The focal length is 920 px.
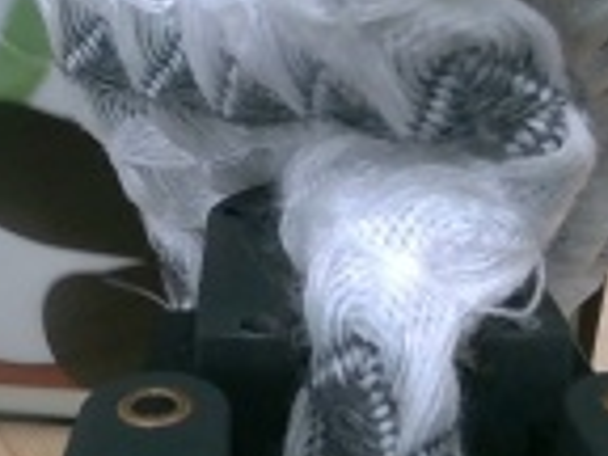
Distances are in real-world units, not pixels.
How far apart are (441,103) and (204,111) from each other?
23 mm

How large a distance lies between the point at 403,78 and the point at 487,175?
1.1cm

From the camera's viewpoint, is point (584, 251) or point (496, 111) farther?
point (584, 251)

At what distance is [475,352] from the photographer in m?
0.08

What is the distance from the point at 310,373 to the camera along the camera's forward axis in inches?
3.06

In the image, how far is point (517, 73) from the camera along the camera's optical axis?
0.239 ft

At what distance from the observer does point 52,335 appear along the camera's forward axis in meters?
0.17

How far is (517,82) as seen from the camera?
2.89 inches

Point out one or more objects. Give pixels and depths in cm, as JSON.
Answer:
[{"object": "white cloth", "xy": [390, 27], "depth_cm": 7.0}]

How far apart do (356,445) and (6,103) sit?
7.6cm

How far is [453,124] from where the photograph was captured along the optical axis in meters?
0.08

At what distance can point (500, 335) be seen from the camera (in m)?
0.08

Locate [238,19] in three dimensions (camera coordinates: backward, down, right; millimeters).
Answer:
(-75, -17, -5)

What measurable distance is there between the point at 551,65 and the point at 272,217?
0.103 ft

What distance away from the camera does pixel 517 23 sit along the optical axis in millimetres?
71

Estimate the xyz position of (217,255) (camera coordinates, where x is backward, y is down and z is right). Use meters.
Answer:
(-0.087, 0.003, -0.008)
